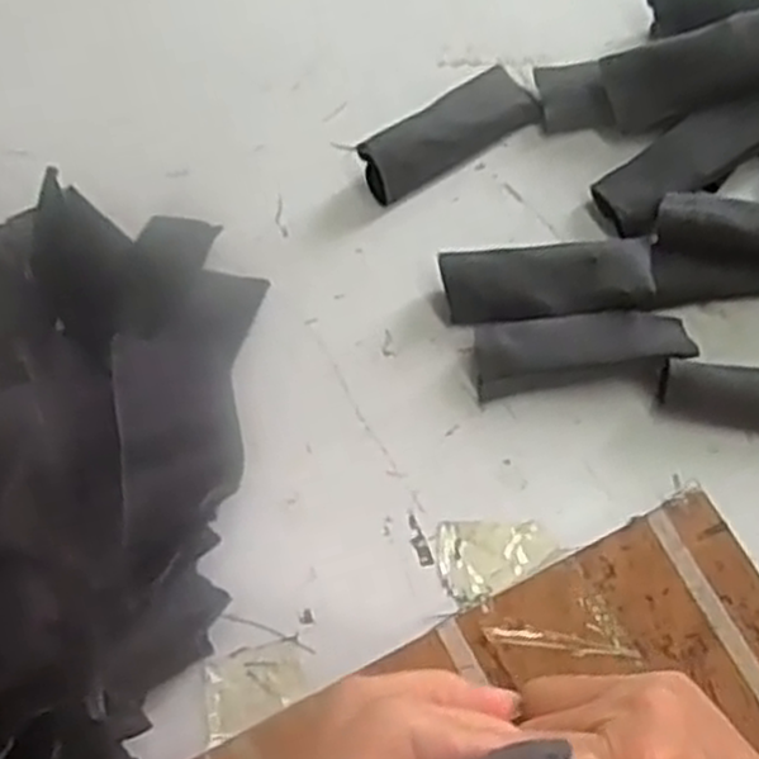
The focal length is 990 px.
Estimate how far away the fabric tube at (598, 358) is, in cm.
48.6
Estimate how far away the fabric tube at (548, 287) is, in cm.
49.4
